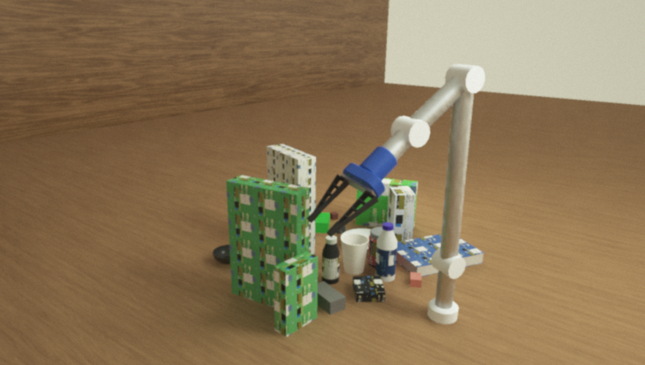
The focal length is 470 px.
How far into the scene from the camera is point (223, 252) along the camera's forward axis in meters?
1.42

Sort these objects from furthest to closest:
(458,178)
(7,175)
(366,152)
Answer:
1. (366,152)
2. (7,175)
3. (458,178)

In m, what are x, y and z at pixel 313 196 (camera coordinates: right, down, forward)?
(-0.025, 0.041, 1.347)

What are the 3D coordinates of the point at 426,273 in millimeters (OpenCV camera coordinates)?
(294, 257, 1326)

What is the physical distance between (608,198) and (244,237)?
161.7cm

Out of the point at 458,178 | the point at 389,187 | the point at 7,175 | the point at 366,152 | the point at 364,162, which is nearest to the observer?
the point at 364,162

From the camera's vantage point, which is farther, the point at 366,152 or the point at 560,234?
the point at 366,152

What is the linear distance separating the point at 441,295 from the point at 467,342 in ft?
0.38

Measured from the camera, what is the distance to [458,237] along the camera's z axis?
1.05 metres

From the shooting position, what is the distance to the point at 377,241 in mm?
1280

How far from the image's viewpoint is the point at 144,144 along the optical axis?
2.74 meters

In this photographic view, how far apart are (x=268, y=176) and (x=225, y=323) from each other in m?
0.50

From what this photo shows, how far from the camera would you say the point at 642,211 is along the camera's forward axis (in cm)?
183.4

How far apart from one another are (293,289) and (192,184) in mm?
1180

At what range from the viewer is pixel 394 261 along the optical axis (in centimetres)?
128.1

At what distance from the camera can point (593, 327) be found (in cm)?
110.7

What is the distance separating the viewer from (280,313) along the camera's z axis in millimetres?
1046

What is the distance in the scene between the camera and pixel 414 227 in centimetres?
165.5

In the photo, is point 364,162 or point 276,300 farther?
point 276,300

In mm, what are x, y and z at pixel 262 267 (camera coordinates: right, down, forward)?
(-147, 209, 1147)

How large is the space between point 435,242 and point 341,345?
1.823ft

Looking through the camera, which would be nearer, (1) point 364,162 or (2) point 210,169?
(1) point 364,162

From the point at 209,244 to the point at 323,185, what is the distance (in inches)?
27.95
